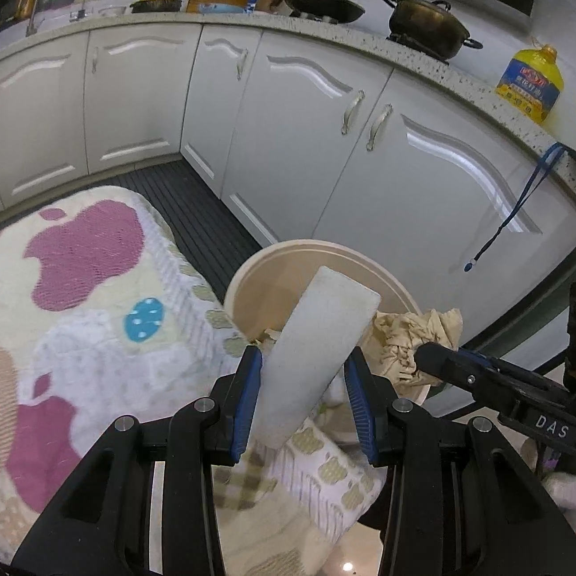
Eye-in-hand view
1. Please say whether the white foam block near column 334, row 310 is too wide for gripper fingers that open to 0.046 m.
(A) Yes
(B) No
(B)
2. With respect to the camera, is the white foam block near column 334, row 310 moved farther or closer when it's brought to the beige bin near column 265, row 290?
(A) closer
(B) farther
(B)
